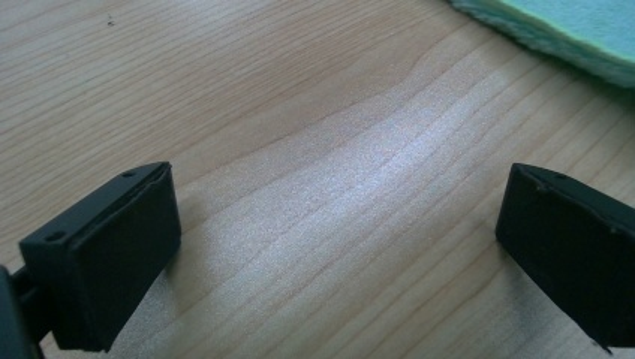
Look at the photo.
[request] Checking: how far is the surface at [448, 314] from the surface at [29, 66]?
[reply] about 166mm
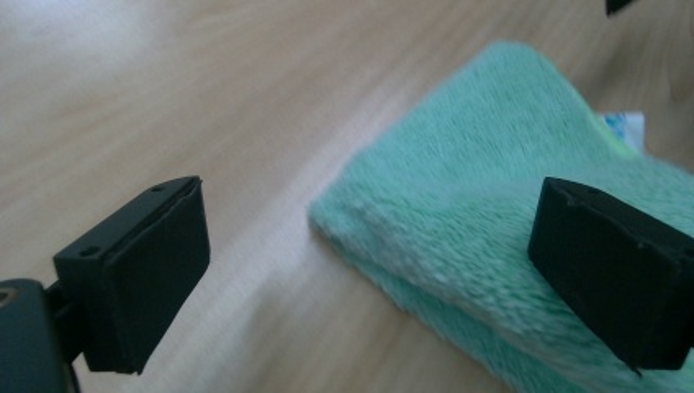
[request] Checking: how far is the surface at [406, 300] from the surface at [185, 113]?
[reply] about 133mm
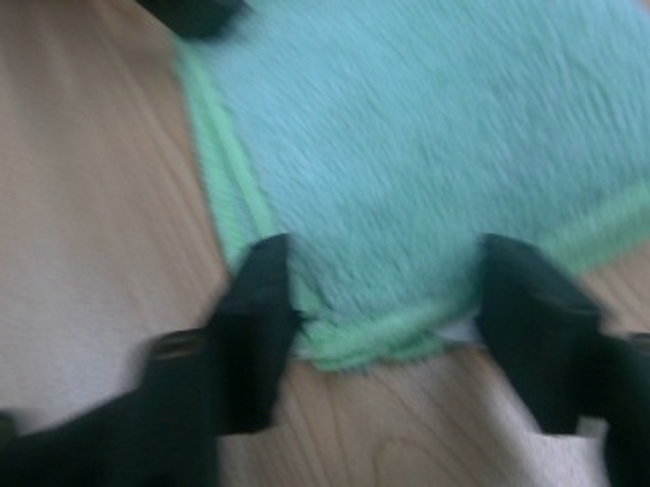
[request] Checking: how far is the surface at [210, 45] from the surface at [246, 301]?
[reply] about 98mm
